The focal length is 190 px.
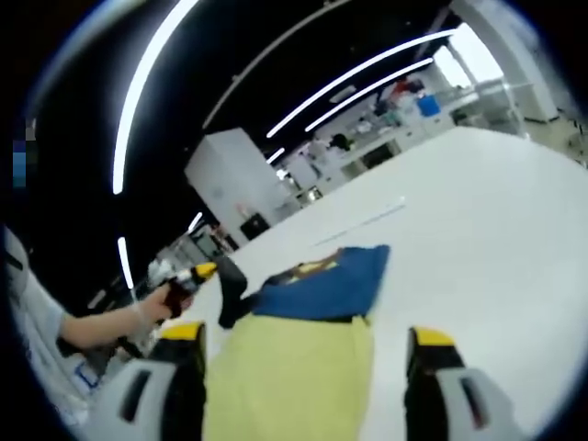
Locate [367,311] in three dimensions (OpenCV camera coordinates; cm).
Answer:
(8.1, 9.3, 21.9)

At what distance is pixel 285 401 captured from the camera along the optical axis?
172 millimetres

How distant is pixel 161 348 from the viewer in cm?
6.4

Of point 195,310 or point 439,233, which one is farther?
point 195,310

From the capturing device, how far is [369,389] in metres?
0.136

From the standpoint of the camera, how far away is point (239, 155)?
3.005 m

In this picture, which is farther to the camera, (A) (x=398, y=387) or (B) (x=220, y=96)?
(B) (x=220, y=96)

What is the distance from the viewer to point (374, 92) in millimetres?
4938

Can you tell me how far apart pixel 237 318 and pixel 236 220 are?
2.934 m

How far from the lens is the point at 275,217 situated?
3.078 metres

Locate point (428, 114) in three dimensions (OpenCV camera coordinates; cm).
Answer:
(153.9, -151.0, 162.6)

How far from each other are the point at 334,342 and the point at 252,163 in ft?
11.263

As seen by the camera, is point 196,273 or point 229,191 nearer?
point 196,273

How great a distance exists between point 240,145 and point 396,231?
3.493 meters

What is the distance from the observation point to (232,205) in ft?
10.035

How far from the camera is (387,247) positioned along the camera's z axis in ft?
1.023

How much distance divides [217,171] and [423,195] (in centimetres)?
316.9

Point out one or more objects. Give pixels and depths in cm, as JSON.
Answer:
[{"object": "garment", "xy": [303, 344], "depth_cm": 24.8}]
